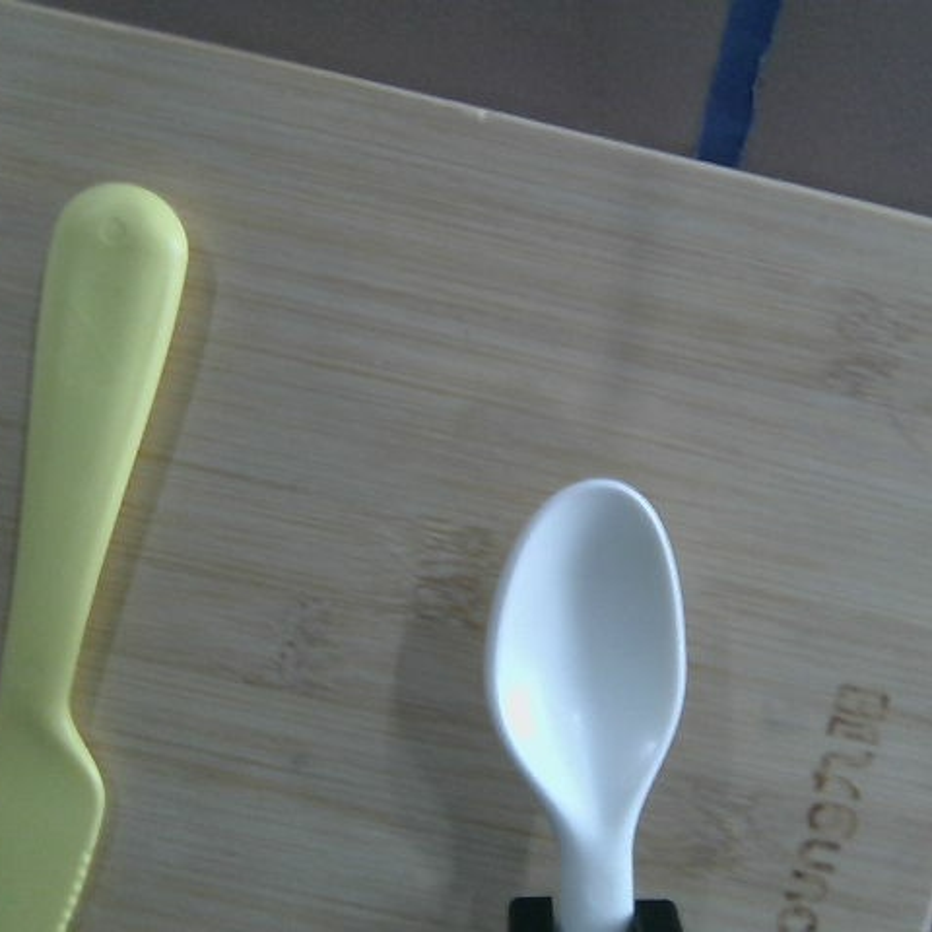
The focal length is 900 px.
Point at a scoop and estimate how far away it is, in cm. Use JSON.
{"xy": [589, 643], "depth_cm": 15.6}
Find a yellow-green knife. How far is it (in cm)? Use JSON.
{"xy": [74, 544], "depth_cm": 16.1}
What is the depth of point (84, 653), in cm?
16.7
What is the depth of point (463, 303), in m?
0.164
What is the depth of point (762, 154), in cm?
17.1
